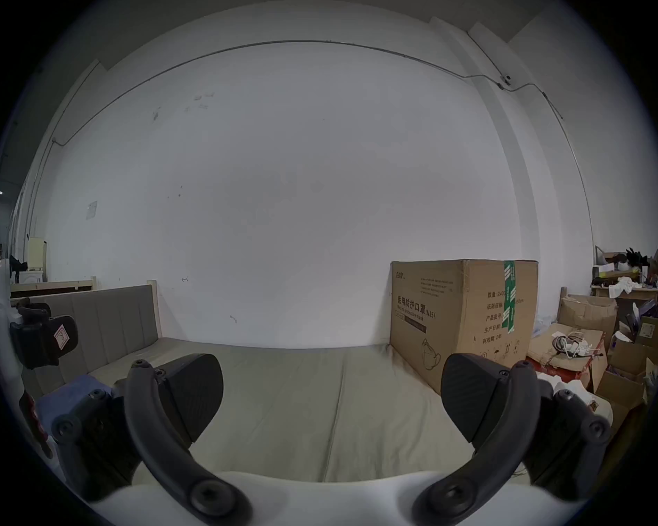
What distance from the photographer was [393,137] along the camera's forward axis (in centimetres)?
112.2

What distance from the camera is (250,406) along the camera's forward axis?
50.6 cm

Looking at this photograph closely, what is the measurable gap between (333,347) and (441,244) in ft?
3.071

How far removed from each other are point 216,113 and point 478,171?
2.065 metres

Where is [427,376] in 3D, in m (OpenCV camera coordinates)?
(0.397, 0.457, 0.647)

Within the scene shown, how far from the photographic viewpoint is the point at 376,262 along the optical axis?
43.90 inches

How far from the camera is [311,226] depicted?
1082 mm

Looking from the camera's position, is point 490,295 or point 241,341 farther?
point 241,341

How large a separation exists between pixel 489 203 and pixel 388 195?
0.909m

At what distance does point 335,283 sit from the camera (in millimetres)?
1092

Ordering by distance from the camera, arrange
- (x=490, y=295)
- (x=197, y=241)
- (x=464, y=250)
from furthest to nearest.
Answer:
(x=464, y=250) → (x=197, y=241) → (x=490, y=295)

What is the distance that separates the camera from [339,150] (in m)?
1.098

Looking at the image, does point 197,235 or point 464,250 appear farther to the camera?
point 464,250

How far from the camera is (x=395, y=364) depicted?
2.701 feet

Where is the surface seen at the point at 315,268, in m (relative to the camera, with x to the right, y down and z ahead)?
(-0.074, 0.032, 1.083)

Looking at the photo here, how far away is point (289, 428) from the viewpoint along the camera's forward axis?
0.426 meters

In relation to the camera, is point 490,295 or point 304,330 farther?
point 304,330

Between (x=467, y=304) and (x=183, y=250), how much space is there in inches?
56.20

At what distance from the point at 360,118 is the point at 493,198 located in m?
1.208

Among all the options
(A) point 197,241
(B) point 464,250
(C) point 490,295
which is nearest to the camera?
(C) point 490,295

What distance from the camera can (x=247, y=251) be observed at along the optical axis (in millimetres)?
1046

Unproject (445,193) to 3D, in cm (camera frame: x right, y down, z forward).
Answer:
(79.2, -47.3, 114.4)

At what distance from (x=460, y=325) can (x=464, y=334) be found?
4.0cm
